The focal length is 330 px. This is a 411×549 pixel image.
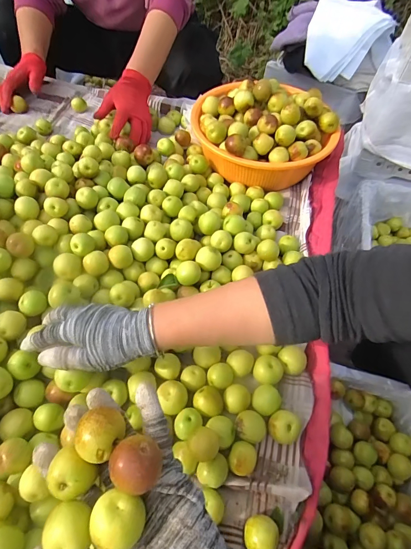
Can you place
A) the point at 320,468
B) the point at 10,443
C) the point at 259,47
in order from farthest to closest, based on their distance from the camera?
1. the point at 259,47
2. the point at 320,468
3. the point at 10,443

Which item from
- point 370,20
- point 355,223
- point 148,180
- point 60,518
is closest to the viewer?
point 60,518

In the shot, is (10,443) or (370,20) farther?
(370,20)

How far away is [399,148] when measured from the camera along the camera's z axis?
806 mm

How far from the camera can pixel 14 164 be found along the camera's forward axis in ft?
1.823

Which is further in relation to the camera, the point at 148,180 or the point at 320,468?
the point at 148,180

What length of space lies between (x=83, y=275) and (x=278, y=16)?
175.3cm

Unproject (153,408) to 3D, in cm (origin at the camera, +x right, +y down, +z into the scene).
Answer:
(-3.7, 9.6, 23.6)

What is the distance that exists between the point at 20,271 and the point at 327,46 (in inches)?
52.03

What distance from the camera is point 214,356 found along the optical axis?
399 mm

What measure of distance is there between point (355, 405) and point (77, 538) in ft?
1.531

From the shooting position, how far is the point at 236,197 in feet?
1.869

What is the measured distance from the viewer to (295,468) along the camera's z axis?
354 mm

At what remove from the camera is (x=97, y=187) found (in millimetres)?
523

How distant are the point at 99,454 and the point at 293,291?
20.6cm

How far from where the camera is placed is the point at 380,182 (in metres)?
0.870

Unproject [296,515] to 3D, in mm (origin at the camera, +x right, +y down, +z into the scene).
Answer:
(92, 242, 333)

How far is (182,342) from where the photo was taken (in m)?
0.329

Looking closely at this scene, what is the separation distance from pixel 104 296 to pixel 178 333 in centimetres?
15.6

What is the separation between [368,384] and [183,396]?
349 mm

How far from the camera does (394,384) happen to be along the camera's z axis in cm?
54.5

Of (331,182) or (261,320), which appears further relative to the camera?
(331,182)

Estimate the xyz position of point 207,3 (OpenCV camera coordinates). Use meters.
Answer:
(0.013, -1.426, 1.740)
